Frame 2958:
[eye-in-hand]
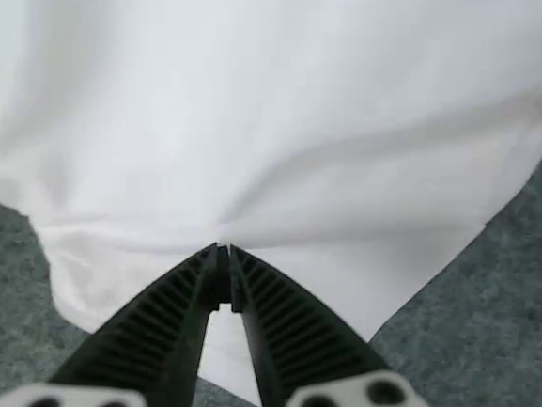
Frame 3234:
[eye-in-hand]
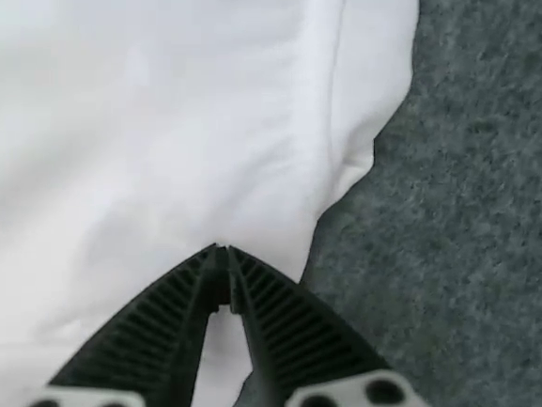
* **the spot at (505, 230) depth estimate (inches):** 5.7
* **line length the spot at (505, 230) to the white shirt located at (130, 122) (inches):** 4.9
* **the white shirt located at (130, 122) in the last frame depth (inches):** 4.7
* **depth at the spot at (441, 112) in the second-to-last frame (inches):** 5.2
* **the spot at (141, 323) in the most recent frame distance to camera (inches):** 3.8
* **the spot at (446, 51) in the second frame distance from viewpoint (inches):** 5.1
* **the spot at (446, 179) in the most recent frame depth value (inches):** 5.5
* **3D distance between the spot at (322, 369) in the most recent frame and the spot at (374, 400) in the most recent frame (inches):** 0.5
